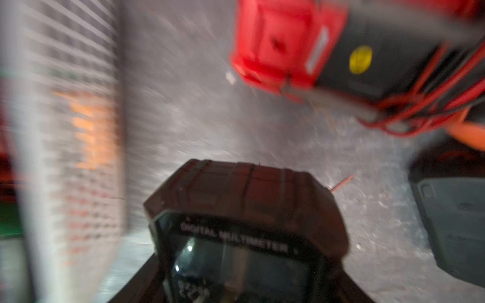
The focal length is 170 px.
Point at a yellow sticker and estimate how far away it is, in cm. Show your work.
Pixel: (361, 56)
Edges: (360, 46), (360, 73)
Size in pixels = 73 - 46 = 27 px
Actual size ≈ 1.7 cm
Distance = focal length · actual size / size in pixels = 170 · 1.7 / 27 = 10.7 cm
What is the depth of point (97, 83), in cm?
14.4
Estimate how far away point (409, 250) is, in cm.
19.6
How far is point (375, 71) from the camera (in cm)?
11.3
